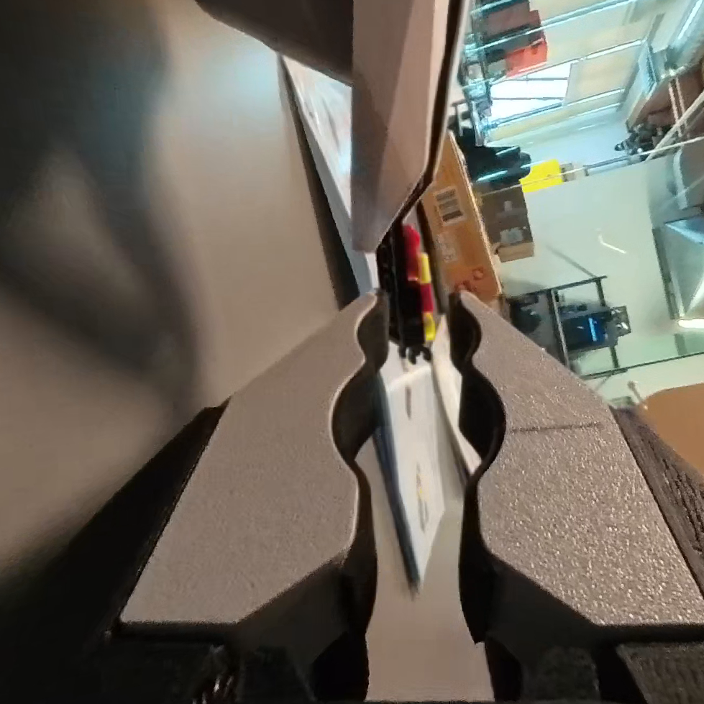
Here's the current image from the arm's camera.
[request] Quick one: depth of the surface at (672, 509), in inches?
[reply] approx. 2.9 inches
[request] What's the difference between how far the surface at (127, 226) is and how far the surface at (19, 296) is from the camera, in inches?
[reply] approx. 1.2 inches
[request] Depth estimate for the surface at (146, 483), please. In inches, please.
[reply] approx. 3.4 inches
[request] Out of the surface at (280, 590) and the surface at (60, 55), which one is the farther away?
[reply] the surface at (60, 55)
[request] Report the depth value at the surface at (90, 21). In inches, please.
[reply] approx. 5.5 inches
[request] Measure how far the surface at (19, 296) and the surface at (127, 226) are from each other. In inches, please.
[reply] approx. 1.4 inches
[request] How far does the surface at (280, 590) sit from the surface at (146, 483), in inches?
[reply] approx. 1.1 inches
